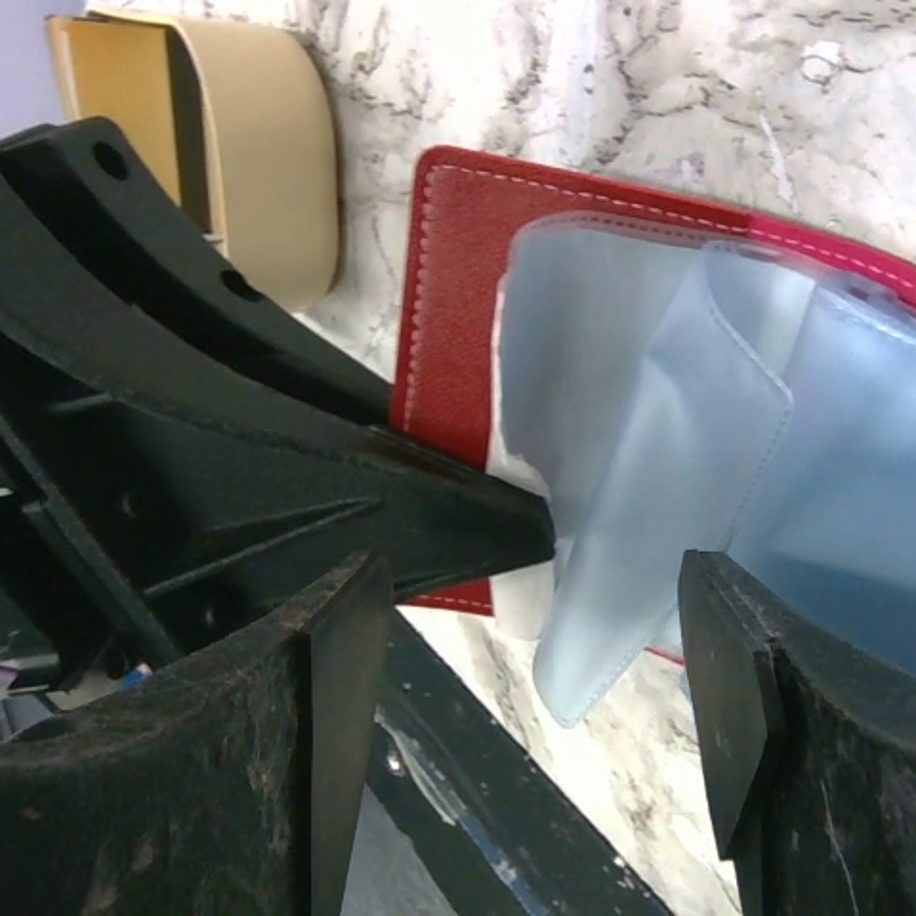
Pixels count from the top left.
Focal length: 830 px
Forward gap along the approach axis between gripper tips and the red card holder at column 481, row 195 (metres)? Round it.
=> 0.04m.
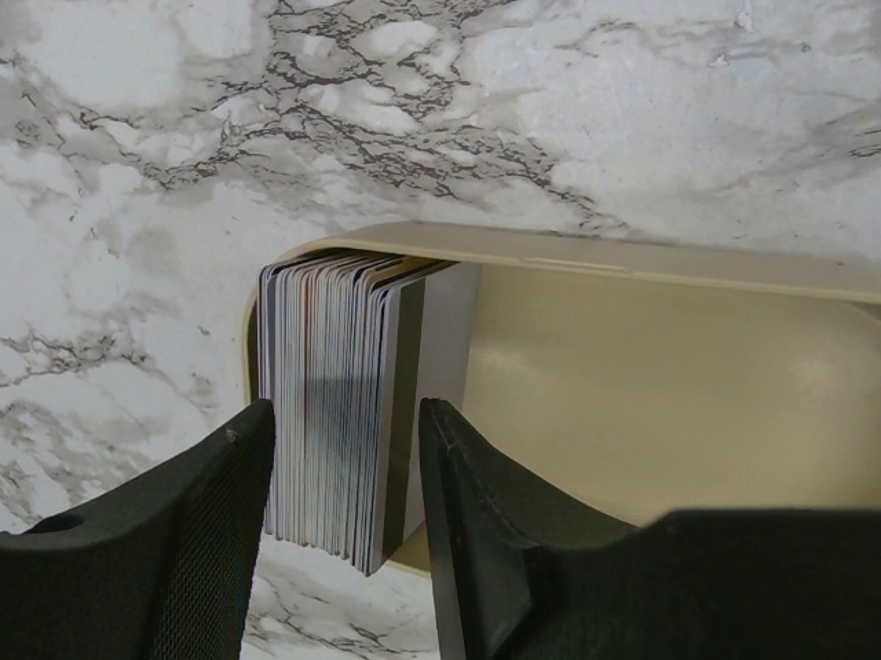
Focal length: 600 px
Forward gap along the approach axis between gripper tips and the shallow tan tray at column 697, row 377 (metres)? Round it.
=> 0.02m.
